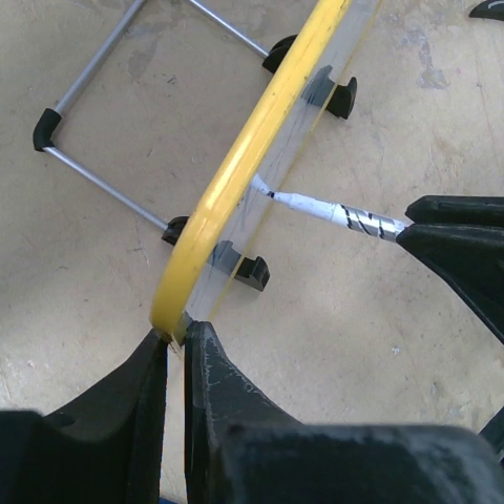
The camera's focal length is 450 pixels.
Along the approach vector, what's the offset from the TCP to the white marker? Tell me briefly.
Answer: Something like 5.8cm.
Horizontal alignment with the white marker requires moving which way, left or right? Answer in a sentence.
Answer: For the white marker, it's right.
